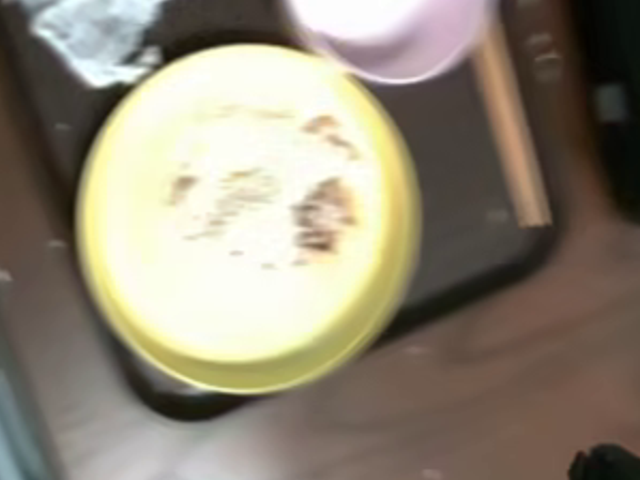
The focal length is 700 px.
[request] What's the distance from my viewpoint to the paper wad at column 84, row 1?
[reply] 32.6 centimeters
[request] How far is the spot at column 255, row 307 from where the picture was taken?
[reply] 38.6 centimeters
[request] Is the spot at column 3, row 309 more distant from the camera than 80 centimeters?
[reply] No
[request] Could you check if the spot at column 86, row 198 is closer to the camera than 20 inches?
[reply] Yes
